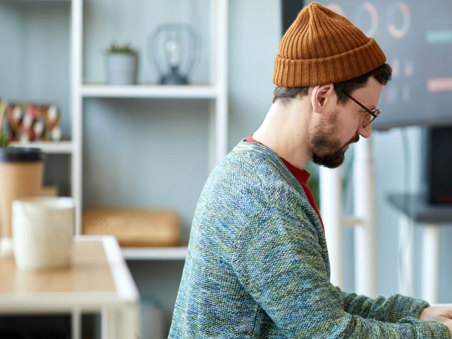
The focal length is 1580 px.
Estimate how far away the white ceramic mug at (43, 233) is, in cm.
211.8
